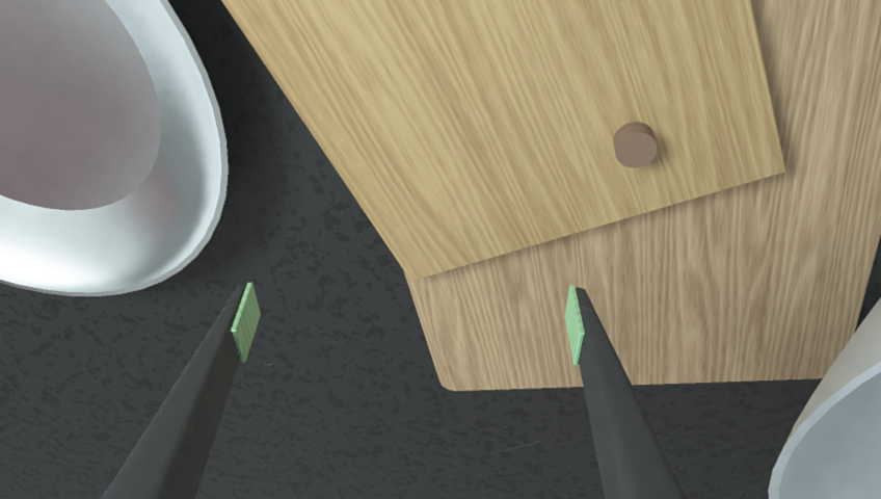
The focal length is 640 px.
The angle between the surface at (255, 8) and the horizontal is 0°.
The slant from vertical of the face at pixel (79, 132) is 90°.
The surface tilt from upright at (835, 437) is 38°.
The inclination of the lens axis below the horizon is 49°.
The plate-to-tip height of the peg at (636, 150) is 8 millimeters.
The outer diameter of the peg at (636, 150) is 15 millimeters.
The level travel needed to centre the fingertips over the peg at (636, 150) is 69 millimeters.
